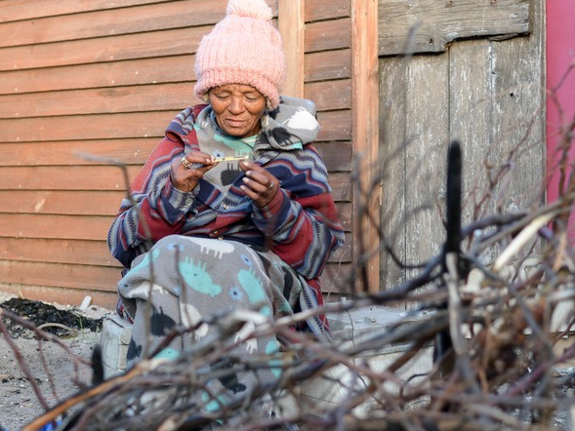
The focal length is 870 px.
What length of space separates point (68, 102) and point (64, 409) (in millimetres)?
4673

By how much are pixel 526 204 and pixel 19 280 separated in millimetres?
3677

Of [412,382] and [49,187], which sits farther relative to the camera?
[49,187]

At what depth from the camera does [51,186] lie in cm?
592

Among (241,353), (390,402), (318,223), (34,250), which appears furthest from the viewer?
(34,250)

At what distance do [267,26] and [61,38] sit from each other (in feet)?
9.76

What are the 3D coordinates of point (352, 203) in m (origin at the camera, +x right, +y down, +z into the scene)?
(0.33, -0.06, 4.39)

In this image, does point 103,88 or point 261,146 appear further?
point 103,88

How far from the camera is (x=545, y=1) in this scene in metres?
4.06

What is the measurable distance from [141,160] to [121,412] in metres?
3.92

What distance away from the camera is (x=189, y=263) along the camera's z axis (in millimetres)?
2612

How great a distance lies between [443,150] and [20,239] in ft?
10.5

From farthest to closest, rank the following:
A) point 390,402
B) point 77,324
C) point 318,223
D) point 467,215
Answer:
point 77,324 → point 467,215 → point 318,223 → point 390,402

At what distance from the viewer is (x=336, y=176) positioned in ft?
14.7

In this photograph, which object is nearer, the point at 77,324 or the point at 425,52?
the point at 425,52

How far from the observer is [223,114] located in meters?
3.10

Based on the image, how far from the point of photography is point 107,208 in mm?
5582

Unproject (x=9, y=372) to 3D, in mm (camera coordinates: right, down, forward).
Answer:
(-1349, 764, 4219)

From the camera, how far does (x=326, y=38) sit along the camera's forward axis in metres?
4.50

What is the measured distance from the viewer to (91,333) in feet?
16.4

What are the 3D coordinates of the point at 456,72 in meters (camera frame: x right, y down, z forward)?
(0.83, -0.70, 4.28)

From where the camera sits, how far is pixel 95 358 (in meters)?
1.53

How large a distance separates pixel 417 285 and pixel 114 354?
1.76 meters
